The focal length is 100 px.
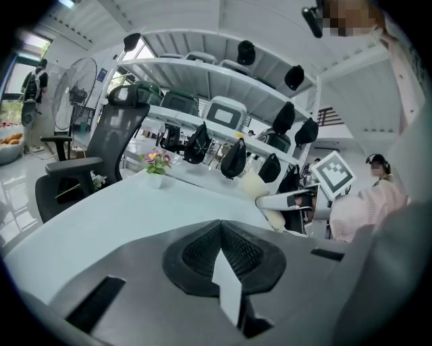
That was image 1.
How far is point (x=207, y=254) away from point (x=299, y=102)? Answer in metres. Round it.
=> about 1.56 meters
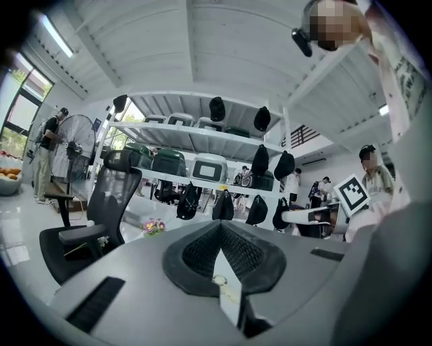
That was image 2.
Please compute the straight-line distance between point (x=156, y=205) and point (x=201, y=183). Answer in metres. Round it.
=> about 0.74 meters
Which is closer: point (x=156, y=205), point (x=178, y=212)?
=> point (x=178, y=212)
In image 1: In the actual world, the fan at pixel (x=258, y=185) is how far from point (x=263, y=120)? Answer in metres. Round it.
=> about 1.25 meters
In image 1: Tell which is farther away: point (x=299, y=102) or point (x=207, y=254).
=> point (x=299, y=102)
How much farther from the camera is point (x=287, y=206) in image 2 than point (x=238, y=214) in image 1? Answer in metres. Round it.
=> 0.32 meters
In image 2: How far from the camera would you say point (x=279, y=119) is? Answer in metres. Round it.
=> about 0.97 meters
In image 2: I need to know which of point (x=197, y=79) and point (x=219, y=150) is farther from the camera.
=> point (x=197, y=79)
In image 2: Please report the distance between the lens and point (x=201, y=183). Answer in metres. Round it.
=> about 0.74 meters
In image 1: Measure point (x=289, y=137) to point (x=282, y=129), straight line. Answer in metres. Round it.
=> about 0.37 meters
